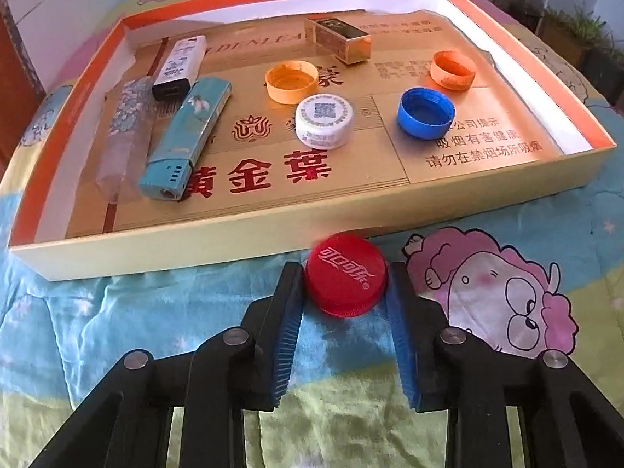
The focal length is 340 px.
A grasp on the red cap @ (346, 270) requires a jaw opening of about 2.9 cm.
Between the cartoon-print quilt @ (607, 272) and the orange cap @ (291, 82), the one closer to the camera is the cartoon-print quilt.
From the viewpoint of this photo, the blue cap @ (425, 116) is 18.2 cm away.
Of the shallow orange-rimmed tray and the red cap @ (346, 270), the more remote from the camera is the shallow orange-rimmed tray.
